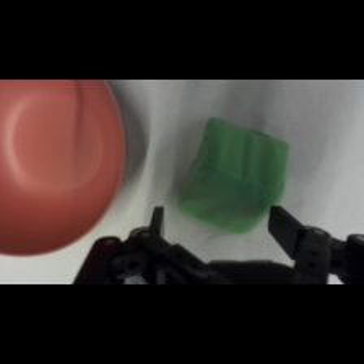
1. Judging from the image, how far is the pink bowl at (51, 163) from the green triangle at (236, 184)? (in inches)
7.2 inches
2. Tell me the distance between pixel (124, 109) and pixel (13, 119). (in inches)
4.3 inches
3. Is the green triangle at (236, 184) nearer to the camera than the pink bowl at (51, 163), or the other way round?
the green triangle
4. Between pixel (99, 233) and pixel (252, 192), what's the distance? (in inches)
6.4 inches
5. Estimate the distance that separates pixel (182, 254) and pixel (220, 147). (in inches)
3.8 inches
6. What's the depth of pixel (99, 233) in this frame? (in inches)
8.3 inches
